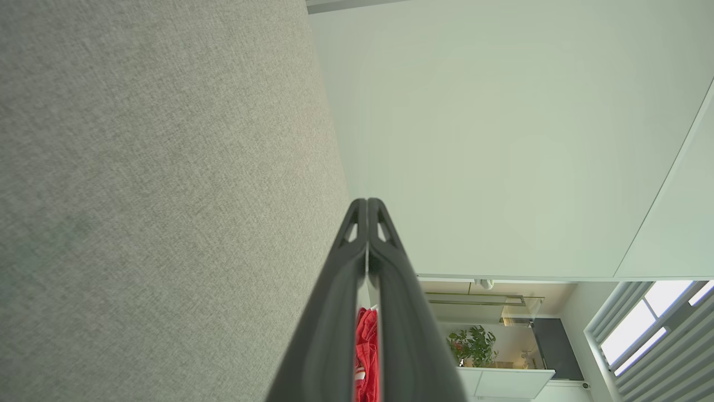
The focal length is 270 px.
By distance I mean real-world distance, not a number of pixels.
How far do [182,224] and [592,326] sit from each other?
4716 mm

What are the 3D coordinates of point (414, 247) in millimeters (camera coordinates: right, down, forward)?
(211, 207, 1011)

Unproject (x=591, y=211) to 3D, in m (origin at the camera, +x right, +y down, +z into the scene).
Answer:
(0.720, 0.062, 0.819)

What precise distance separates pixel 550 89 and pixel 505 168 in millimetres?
232

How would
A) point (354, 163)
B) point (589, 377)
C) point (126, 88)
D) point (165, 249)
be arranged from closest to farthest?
point (126, 88) → point (165, 249) → point (354, 163) → point (589, 377)

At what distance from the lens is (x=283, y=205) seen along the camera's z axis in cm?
24.1

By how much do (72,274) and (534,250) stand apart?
3.697ft

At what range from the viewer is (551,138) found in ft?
2.351

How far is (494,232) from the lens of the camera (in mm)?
923

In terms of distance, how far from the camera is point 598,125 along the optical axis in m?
0.672

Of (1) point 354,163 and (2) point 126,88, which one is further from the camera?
(1) point 354,163

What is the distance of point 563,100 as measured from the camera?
655 millimetres

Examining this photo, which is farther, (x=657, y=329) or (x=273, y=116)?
(x=657, y=329)

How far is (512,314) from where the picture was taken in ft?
13.015

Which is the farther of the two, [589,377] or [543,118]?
[589,377]

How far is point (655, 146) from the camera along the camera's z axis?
676mm

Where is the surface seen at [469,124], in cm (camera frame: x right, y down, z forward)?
(29.8, -18.0, 72.8)

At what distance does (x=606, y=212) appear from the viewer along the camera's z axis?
0.802 meters

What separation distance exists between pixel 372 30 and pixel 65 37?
2.096 feet

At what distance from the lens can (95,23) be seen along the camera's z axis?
0.346ft

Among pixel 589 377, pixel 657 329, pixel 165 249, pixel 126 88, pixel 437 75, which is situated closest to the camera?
pixel 126 88

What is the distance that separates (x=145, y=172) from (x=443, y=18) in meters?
0.669

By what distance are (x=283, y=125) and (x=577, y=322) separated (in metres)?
4.766
